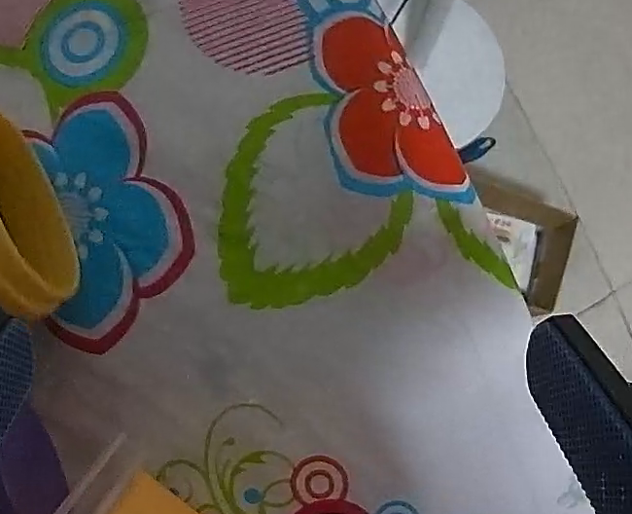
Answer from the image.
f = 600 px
farther from lens, the spot at [359, 414] or the spot at [584, 128]	spot at [584, 128]
range the spot at [188, 163] to the spot at [319, 90] (cm)	5.0
the spot at [188, 163] camera depth (cm)	19.2
the spot at [59, 399] depth estimate (cm)	18.3
dist the spot at [284, 385] to the spot at [584, 128] (cm)	93.1
camera range to the spot at [284, 385] (cm)	18.3
the spot at [359, 414] distance from the spot at [59, 399] (cm)	9.7
sensor-to-spot at [319, 90] distance (cm)	19.5
